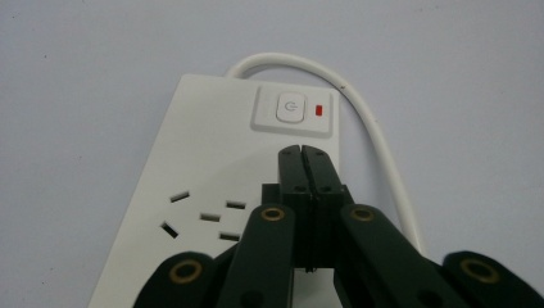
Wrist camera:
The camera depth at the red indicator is 14 centimeters.
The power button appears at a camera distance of 14 centimeters.
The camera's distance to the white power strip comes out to 13 centimeters.
